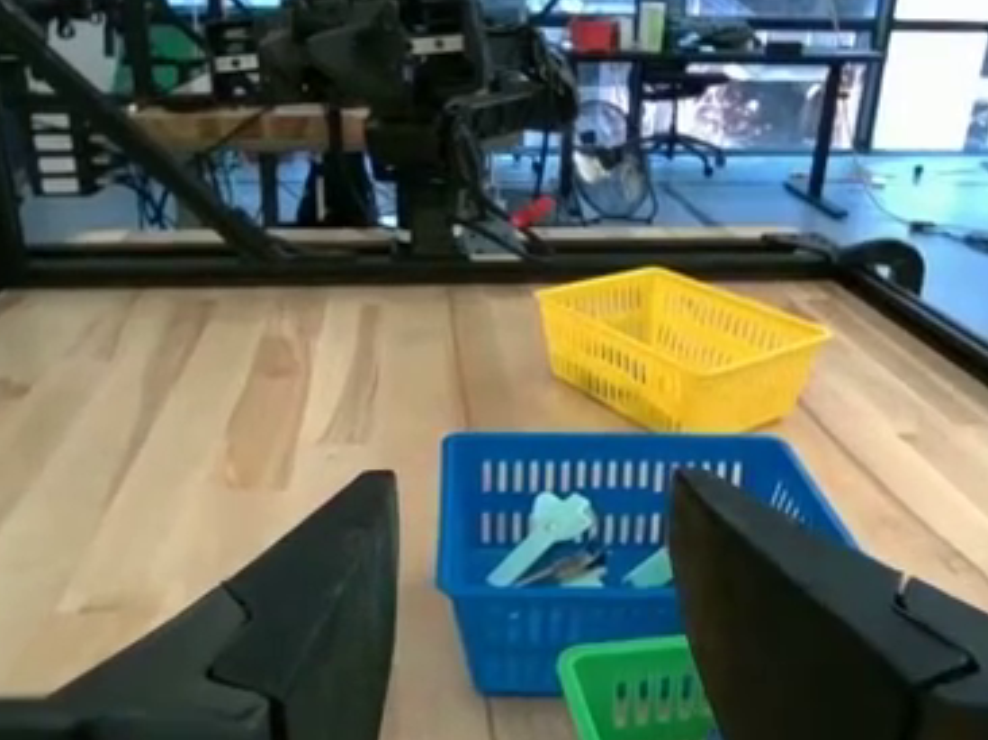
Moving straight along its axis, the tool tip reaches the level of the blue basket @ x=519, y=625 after 0.16 m.
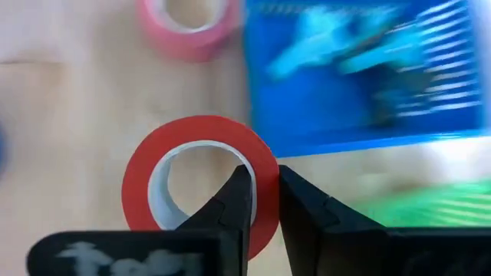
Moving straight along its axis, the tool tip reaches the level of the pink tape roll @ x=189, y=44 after 0.07 m.
